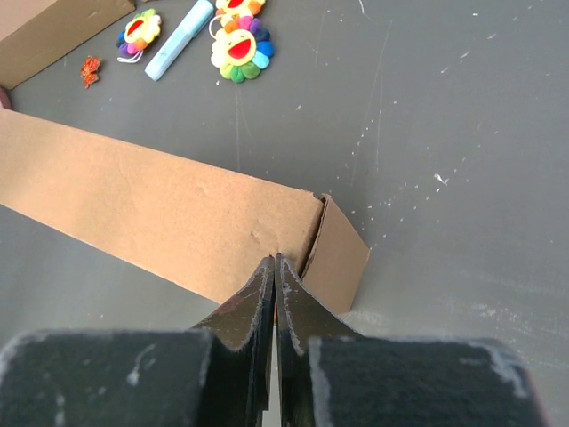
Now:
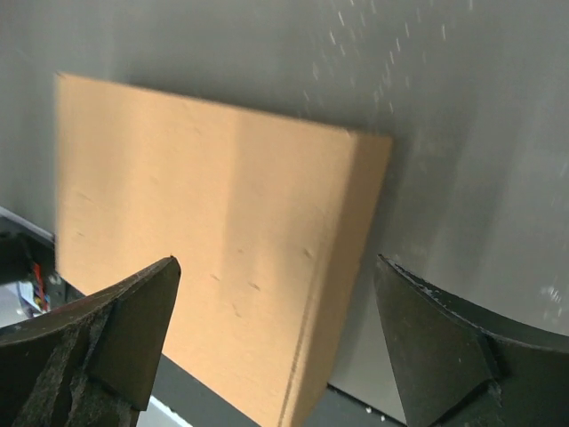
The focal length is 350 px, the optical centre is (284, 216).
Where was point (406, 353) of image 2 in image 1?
on the gripper
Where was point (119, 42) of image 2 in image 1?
hidden
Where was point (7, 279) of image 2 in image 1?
out of view
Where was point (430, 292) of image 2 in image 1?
on the gripper
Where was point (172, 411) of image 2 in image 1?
out of view
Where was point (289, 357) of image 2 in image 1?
out of view
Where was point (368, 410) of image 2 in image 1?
out of view
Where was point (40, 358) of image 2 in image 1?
on the gripper
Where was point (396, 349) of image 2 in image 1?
on the gripper
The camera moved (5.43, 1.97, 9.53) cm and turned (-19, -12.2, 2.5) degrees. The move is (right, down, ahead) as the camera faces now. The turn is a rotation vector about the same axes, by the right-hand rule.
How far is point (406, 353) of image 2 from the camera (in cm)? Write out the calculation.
Same point in image 1: it moves with the camera, so can't triangulate
Estimated depth ~ 11.1 cm
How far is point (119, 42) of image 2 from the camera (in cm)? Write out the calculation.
Same point in image 1: hidden, so can't triangulate
Estimated depth ~ 33.9 cm
